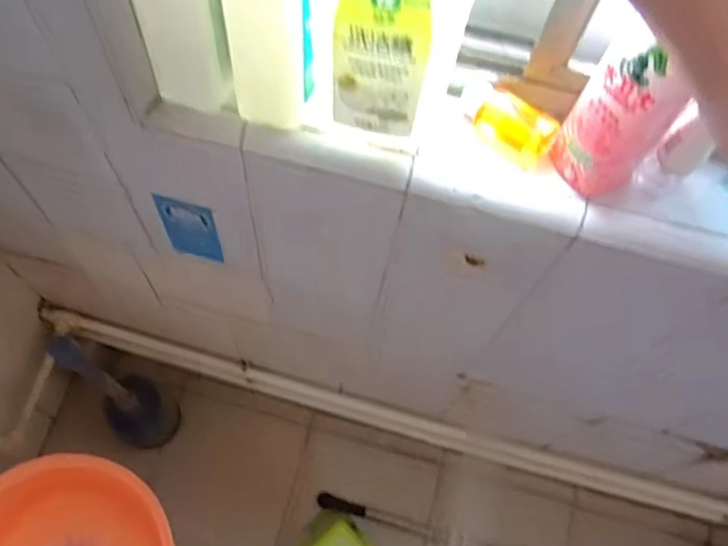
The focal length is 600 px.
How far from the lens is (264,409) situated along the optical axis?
129.5 cm

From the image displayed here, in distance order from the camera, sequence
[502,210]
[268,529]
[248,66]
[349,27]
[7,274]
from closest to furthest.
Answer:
[349,27] → [248,66] → [502,210] → [7,274] → [268,529]

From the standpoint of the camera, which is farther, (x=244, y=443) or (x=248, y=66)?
(x=244, y=443)

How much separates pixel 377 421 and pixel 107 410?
20.85 inches

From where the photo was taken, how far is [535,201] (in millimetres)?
539

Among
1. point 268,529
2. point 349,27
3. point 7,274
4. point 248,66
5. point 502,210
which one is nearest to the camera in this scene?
point 349,27

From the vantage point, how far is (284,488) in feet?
4.112

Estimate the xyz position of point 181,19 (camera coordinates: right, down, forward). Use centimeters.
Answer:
(-14.0, -19.2, 47.4)

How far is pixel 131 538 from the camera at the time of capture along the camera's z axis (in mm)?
963

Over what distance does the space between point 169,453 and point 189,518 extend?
0.140 metres

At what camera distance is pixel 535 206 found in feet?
1.759

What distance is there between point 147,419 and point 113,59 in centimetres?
86.8

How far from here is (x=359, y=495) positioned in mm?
1265

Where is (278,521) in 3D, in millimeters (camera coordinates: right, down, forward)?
(-182, 528, 1227)

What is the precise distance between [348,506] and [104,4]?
1.051m

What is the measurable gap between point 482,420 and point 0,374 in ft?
2.850

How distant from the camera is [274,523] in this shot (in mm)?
1223

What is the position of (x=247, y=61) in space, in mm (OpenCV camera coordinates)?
(-91, -163, 483)

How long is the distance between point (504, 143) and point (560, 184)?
0.063 metres

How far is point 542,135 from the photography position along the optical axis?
0.544 metres

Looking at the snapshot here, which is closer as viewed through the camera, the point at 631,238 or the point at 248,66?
the point at 248,66

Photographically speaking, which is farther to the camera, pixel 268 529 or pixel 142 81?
pixel 268 529

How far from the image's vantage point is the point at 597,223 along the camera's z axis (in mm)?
547
